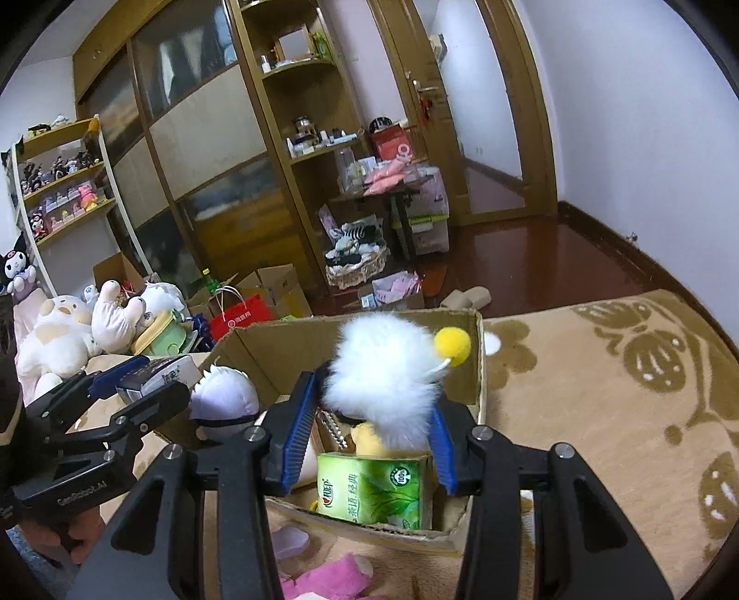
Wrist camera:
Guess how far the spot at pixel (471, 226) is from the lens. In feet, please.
5.8 feet.
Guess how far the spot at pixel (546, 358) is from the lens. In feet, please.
0.8 feet.
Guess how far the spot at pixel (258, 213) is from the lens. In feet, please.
4.3 feet.
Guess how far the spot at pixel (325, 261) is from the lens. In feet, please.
4.2 feet.
